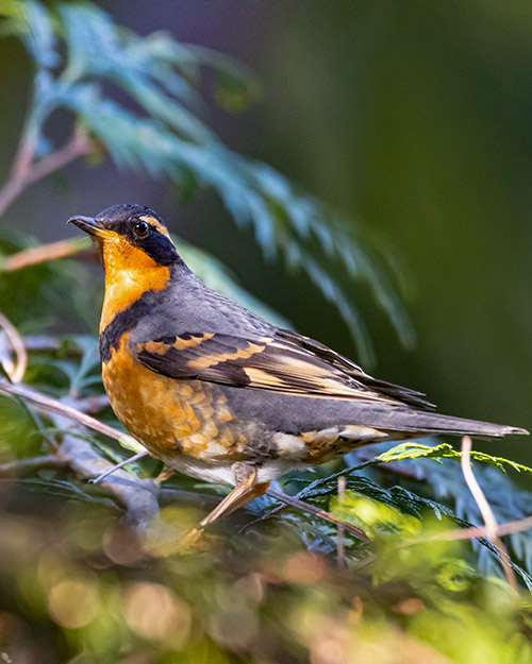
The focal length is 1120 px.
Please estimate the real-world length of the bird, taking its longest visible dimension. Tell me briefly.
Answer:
Approximately 246 mm.
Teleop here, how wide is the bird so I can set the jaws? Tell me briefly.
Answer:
Something like 84 mm.
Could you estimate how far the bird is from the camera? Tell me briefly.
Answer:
Depth: 551 mm.
